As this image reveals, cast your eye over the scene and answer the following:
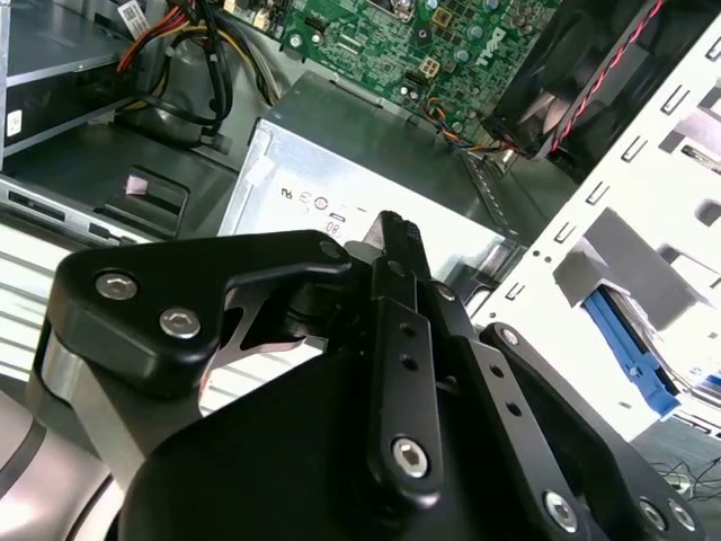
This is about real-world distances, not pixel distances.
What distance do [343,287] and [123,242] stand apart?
0.159 metres

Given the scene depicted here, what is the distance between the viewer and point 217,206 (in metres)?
0.311

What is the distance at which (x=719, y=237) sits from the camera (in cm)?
38.3

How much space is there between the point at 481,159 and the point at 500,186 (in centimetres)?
5.9

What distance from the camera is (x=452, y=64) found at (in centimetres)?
30.6

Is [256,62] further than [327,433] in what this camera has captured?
Yes

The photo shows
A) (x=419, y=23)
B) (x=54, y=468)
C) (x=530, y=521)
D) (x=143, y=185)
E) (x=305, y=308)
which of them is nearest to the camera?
(x=530, y=521)

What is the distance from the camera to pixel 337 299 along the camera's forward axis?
0.114 m

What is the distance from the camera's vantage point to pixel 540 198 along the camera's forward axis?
0.250 metres

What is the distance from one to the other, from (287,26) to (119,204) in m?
0.170

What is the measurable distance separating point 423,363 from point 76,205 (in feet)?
0.682

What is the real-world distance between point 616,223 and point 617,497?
13.11 inches

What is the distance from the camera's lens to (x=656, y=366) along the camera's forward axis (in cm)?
29.8

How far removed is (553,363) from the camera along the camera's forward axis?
0.481 m

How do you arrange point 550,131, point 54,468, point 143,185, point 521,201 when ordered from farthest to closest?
point 54,468 → point 521,201 → point 143,185 → point 550,131

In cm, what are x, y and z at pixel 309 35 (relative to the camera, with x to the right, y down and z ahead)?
(-3.5, -16.0, 30.5)

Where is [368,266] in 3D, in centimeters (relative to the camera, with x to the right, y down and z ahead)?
(0.3, 0.0, 12.5)

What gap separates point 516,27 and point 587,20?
9.2 cm

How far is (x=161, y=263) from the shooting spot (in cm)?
8.5

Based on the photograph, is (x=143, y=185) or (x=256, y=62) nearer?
(x=143, y=185)

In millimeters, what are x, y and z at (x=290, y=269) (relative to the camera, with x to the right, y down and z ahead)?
(-16, 0, 102)

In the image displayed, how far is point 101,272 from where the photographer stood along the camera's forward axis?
77 mm

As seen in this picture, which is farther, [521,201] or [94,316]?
[521,201]
